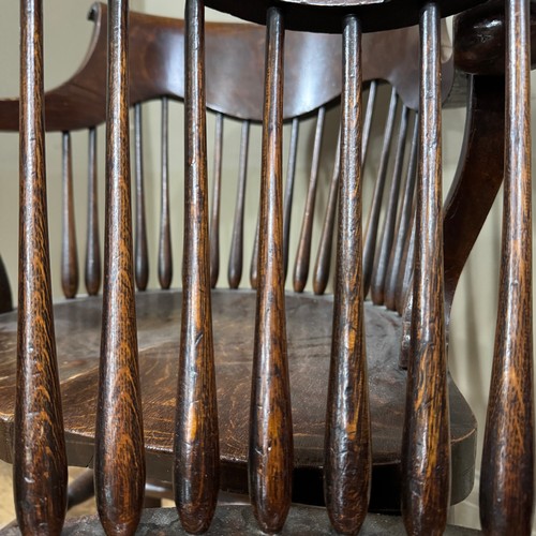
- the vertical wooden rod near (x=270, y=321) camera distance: 43.9 cm
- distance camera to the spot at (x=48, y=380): 43.8 cm
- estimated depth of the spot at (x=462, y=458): 54.2 cm
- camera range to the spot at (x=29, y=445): 43.5 cm
